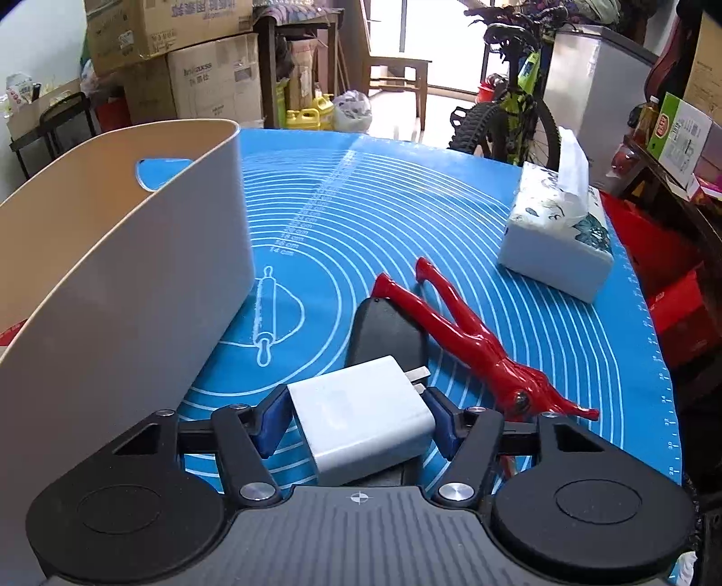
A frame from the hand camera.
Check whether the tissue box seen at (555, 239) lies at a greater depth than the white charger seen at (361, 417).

Yes.

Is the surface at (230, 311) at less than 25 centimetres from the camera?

Yes.

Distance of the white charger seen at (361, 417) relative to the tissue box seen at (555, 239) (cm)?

Roughly 19.8 centimetres in a straight line.

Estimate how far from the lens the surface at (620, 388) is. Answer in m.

The depth is 0.183 metres.

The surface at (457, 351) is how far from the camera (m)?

Maybe 0.183 metres.

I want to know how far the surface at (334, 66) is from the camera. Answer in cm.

It's roughly 149.6 centimetres from the lens.

